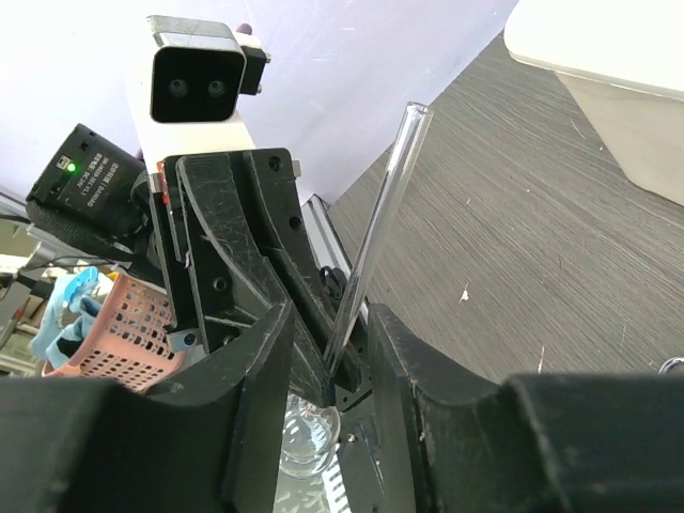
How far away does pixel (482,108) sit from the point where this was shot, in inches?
approx. 21.5 inches
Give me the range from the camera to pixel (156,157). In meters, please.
approx. 0.199 meters
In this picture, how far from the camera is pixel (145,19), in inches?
approx. 7.3 inches
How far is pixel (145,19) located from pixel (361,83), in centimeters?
approx. 51.0 centimeters
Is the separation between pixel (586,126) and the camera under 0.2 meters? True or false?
false
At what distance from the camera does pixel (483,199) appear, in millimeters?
approx. 470 millimeters
